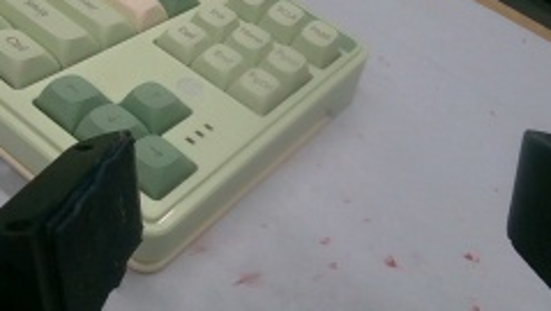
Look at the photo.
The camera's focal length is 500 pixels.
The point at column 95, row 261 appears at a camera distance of 7.9 cm.
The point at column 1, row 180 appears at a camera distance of 17.0 cm.
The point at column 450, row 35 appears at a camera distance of 36.6 cm.
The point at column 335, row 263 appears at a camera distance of 18.8 cm.
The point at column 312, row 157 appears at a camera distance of 22.6 cm.
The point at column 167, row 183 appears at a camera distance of 15.8 cm.
